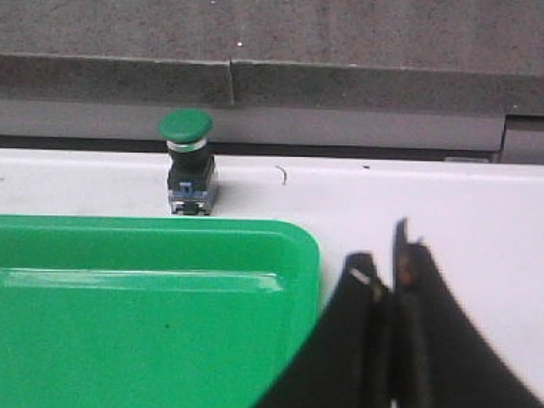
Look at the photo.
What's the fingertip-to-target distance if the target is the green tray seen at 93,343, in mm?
About 379 mm straight-line.
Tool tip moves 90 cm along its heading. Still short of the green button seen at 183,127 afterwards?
no
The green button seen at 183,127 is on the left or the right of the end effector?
My answer: left.
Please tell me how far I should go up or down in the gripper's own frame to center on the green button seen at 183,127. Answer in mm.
It's 117 mm down in the gripper's frame.
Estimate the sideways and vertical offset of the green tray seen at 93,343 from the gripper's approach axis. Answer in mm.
It's 178 mm left and 214 mm down.
